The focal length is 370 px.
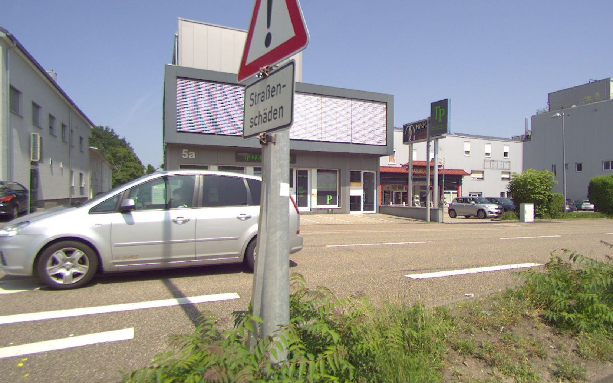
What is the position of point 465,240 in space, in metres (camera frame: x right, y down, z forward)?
(4.55, 1.34, 10.19)

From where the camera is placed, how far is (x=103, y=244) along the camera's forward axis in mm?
4970

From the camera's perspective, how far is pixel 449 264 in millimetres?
6524

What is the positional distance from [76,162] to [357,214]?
2695 centimetres

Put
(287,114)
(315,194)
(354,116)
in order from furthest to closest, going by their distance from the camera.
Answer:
(354,116)
(315,194)
(287,114)

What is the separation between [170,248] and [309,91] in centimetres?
431

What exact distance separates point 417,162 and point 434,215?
2032cm

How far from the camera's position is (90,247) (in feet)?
16.2

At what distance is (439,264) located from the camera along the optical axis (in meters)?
6.53

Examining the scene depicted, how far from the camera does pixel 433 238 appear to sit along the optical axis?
34.0ft

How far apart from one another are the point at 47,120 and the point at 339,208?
2022cm

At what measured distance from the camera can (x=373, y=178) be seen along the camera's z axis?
24.2 m

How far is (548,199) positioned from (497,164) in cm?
2816

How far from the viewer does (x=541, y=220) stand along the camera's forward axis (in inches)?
780

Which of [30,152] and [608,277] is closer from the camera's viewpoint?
[608,277]

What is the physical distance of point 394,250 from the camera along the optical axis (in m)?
8.11

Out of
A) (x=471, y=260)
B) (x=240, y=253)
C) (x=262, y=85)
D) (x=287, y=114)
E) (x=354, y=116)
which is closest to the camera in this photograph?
(x=287, y=114)

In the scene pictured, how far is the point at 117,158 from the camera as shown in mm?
77549

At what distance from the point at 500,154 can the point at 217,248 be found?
169 feet

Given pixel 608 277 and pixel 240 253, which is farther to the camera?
pixel 240 253

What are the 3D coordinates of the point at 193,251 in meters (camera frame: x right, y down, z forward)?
(-1.66, 0.85, 5.48)

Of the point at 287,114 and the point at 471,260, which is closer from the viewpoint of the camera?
the point at 287,114

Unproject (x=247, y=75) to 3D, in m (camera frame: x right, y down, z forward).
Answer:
(-0.37, -0.70, 2.31)
